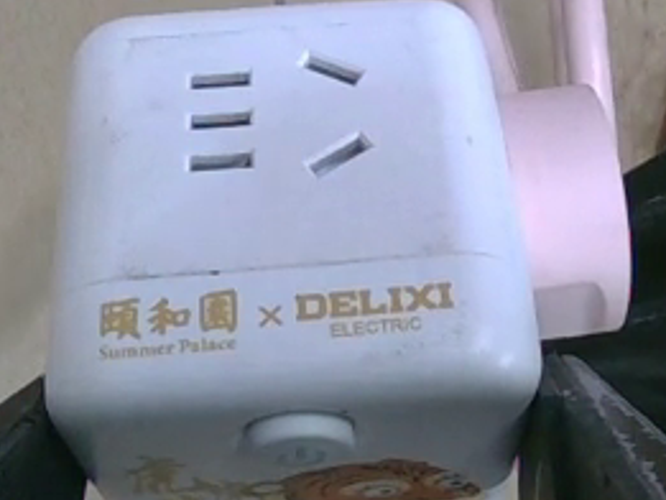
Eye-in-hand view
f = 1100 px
Which of these two is further from the camera: the spot at pixel <437, 452>, the spot at pixel <47, 21>? spot at pixel <47, 21>
From the spot at pixel <437, 452>, how far is the spot at pixel <103, 366>, in mm? No need to be exact. 42
I'm trying to figure out if the spot at pixel <618, 307> or the spot at pixel <225, 401> is closer to the camera. Which? spot at pixel <225, 401>
Tell me how far into the scene the spot at pixel <391, 225> sits, measured from the camera. Give it in mm. No need to be exact. 126
Measure the straight-line distance from the spot at pixel <391, 225> to the spot at pixel <47, 21>. Give it in mm. No need to be exact. 122
